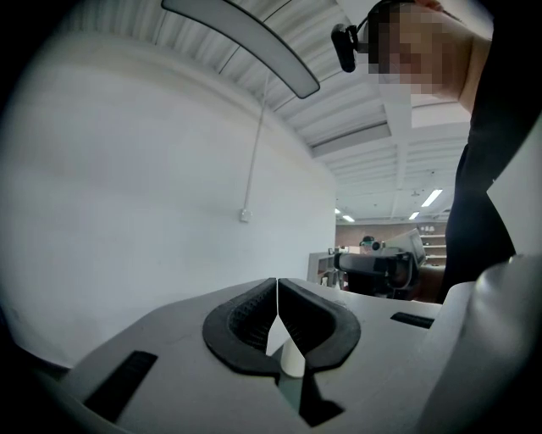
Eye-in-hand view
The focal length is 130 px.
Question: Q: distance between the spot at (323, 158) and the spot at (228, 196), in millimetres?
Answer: 1592 millimetres

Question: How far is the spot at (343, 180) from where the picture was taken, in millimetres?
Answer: 2688 millimetres

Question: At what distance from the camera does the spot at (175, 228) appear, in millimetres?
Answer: 691 millimetres

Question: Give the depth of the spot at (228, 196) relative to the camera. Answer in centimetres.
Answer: 97.7 centimetres

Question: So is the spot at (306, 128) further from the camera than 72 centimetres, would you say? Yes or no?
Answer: yes

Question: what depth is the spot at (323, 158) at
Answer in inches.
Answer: 71.6 inches

